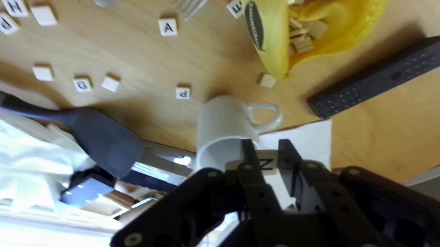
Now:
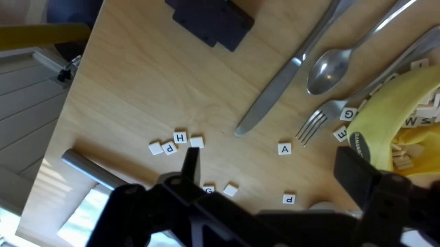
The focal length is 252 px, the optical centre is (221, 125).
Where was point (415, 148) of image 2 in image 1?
[318, 26]
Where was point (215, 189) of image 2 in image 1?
[90, 83]
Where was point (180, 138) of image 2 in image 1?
[15, 8]
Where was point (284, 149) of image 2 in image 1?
[167, 27]
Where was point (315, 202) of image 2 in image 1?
[213, 96]
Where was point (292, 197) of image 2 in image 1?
[186, 90]
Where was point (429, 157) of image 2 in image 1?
[331, 38]
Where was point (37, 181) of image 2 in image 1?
out of view
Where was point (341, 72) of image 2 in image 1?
out of view
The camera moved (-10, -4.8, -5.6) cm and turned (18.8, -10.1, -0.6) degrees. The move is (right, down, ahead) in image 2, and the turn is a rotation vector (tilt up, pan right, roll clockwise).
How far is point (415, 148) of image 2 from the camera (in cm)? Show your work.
Same point in image 1: (318, 26)
Lens distortion: small
Corrected for the turn = (318, 26) rotated by (-18.8, 10.1, 0.6) degrees = (365, 110)
Parallax in x = 365 − 415 = -50 px
Pixels from centre = 365 − 221 = 144 px
Depth = (focal length × move right − pixels from centre × move ahead) ÷ parallax = (252 × (-10) − 144 × (-5.6)) ÷ (-50) = (-2520 − (-806.4)) ÷ (-50) = -1713.6 ÷ (-50) = 34.3 cm
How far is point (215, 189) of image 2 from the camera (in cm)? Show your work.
Same point in image 1: (90, 83)
Lens distortion: small
Corrected for the turn = (90, 83) rotated by (-18.8, 10.1, 0.6) degrees = (143, 166)
Parallax in x = 143 − 215 = -72 px
Pixels from centre = 143 − 221 = -78 px
Depth = (focal length × move right − pixels from centre × move ahead) ÷ parallax = (252 × (-10) − (-78) × (-5.6)) ÷ (-72) = (-2520 − 436.8) ÷ (-72) = -2956.8 ÷ (-72) = 41.1 cm
